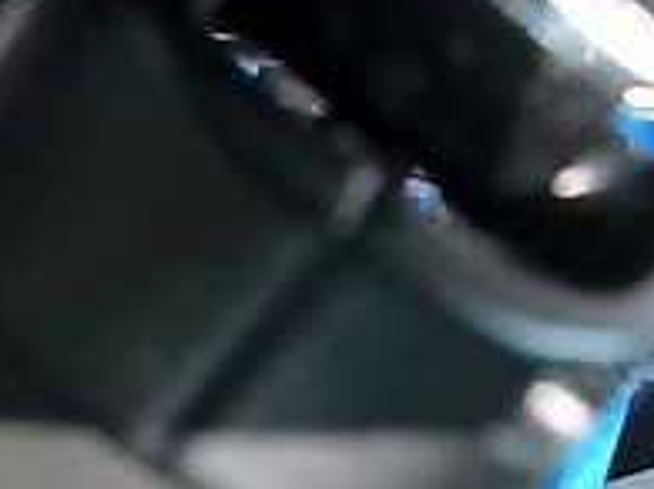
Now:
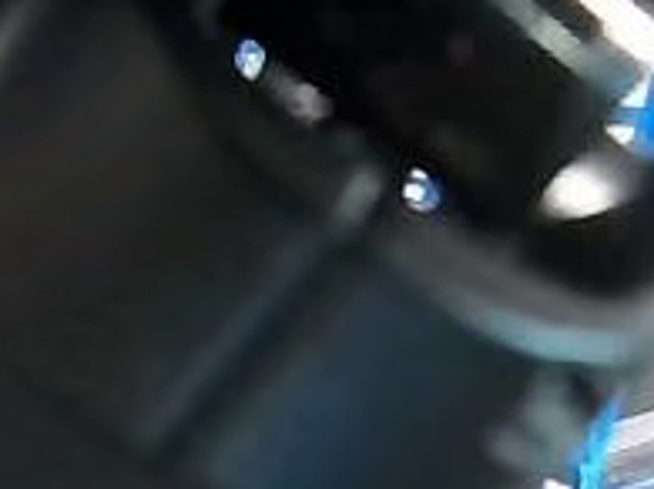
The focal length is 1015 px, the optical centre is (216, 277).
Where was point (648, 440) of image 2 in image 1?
hidden
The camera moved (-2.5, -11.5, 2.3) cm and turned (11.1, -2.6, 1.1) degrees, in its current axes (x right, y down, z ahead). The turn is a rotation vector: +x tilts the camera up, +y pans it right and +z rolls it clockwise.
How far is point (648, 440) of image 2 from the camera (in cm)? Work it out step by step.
In image 1: hidden, so can't triangulate
Depth ≈ 55.2 cm
